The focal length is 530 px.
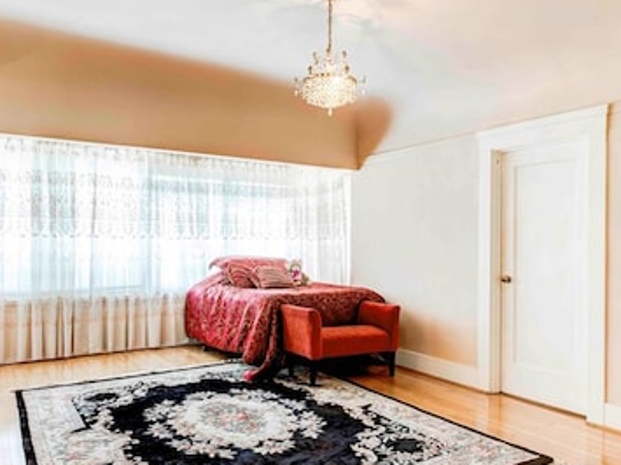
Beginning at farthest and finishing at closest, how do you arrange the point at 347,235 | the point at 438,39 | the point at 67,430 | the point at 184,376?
the point at 347,235 > the point at 184,376 > the point at 438,39 > the point at 67,430

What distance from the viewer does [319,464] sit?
107 inches

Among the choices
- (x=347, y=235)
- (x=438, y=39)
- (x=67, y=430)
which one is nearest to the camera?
(x=67, y=430)

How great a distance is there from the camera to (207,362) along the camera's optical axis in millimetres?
4889

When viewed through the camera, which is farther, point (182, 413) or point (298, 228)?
point (298, 228)

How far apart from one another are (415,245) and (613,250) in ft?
6.02

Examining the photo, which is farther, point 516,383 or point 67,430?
point 516,383

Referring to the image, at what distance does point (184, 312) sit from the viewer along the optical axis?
561 centimetres

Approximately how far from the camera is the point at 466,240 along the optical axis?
4.49 meters

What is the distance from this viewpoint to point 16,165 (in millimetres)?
4754

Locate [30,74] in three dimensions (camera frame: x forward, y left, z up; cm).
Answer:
(430, 231, 130)

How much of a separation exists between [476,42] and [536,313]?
2052 mm

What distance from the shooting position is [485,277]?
4288 millimetres

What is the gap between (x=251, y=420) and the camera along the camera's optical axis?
334 centimetres

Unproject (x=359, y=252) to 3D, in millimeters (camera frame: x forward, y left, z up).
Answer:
(5791, -535, -223)

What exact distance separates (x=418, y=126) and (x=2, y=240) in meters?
3.94

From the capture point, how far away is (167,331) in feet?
18.2

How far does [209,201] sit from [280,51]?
2.14 meters

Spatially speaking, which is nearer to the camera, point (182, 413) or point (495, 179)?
point (182, 413)

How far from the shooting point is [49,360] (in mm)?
4861

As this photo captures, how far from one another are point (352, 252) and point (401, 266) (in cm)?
83

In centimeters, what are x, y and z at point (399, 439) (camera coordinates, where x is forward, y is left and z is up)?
(308, -52, -121)

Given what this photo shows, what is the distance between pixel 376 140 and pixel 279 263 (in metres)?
1.66
